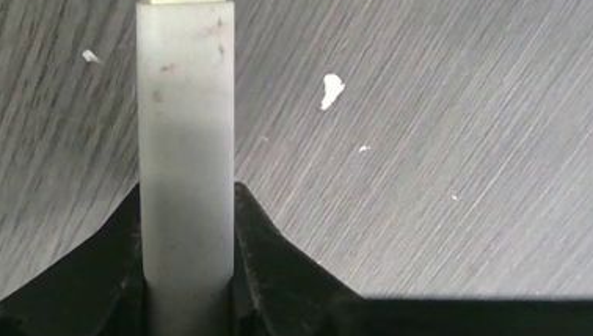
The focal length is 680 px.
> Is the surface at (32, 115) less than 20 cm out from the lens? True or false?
true
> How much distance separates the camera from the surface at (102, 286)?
8.4 cm from the camera.
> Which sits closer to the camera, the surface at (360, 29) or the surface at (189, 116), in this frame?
Should be the surface at (189, 116).
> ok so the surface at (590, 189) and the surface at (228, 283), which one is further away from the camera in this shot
The surface at (590, 189) is further away.
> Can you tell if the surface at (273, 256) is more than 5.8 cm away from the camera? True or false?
true
